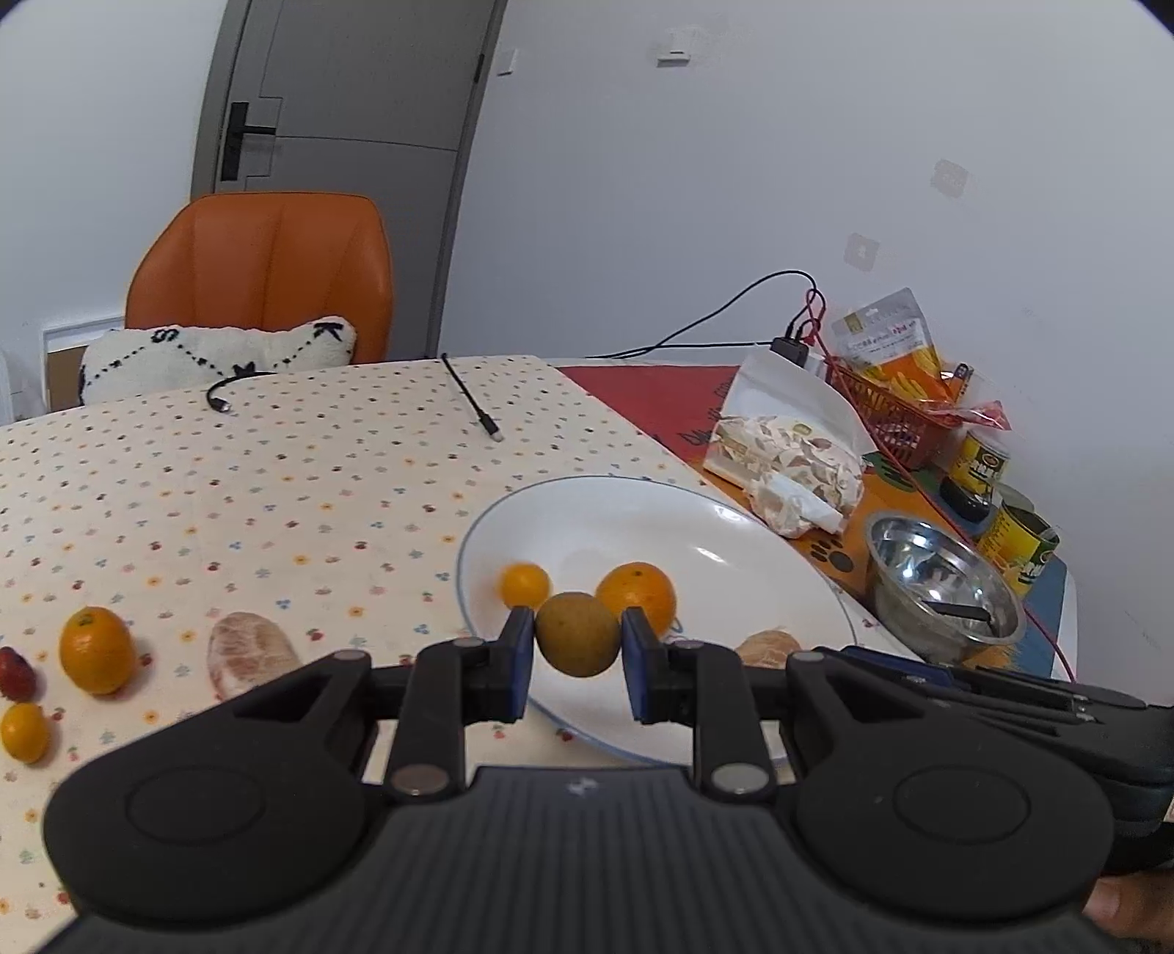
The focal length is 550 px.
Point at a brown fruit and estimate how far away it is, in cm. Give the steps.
Position in the image: (577, 630)
Endpoints: (577, 592), (577, 676)
Size in pixels = 676 - 592 = 84 px
Physical size: about 2.4 cm
Distance from the camera = focal length * physical size / size in pixels = 550 * 2.4 / 84 = 15.7 cm
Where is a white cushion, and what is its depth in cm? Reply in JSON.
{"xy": [128, 362], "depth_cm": 57.9}
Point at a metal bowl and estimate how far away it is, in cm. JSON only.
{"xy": [915, 561], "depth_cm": 36.7}
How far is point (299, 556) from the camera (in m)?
0.27
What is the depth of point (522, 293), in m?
1.45
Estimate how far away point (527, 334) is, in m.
1.46
